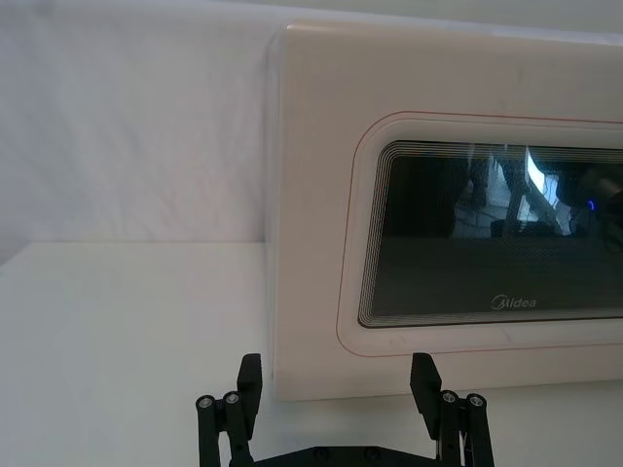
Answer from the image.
1. How big is the depth gap between point (144, 358) and point (461, 353)?
5.4 centimeters
2. How big is the depth gap between point (18, 103) and point (577, 173)?
19.9 centimeters
3. How big is the depth gap between point (15, 244) and point (277, 392)?
22.6 centimeters
4. Next, the distance between point (15, 244) and point (277, 392).
44.1 centimeters
5. Tell me the distance from the camera to point (563, 230).
25.1 centimeters
